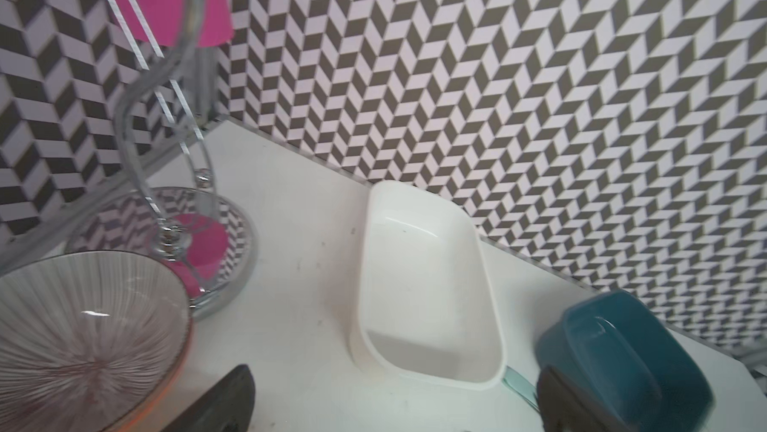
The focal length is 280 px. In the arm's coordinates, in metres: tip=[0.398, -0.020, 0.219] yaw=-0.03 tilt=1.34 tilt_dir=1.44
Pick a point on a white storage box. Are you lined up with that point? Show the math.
White storage box: pixel (424, 331)
Where the gripper would land, going straight down: below the picture
Gap right in the picture ≈ 0.137 m
Gap up in the picture ≈ 0.130 m
Picture right, in the arm's axes = (cos(yaw), sin(yaw)) = (cos(-0.03), sin(-0.03)) = (1.000, -0.030)
Picture up, in the arm's axes = (-sin(yaw), cos(yaw)) = (0.030, 1.000)
Move = gap right * picture right + gap up * picture up = 0.137 * (1.000, -0.030) + 0.130 * (0.030, 1.000) = (0.141, 0.126) m
New position = tip + move = (0.398, -0.020) + (0.141, 0.126) = (0.539, 0.106) m
Length of the move = sqrt(0.141^2 + 0.126^2) = 0.189 m
Lined up (within 0.02 m)? 0.189 >= 0.02, so no
